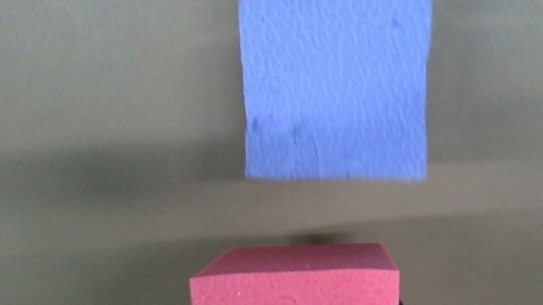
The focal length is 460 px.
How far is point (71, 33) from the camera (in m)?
0.202
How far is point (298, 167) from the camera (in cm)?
15.0
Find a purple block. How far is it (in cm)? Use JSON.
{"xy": [336, 61], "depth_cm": 14.3}
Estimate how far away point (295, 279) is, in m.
0.124
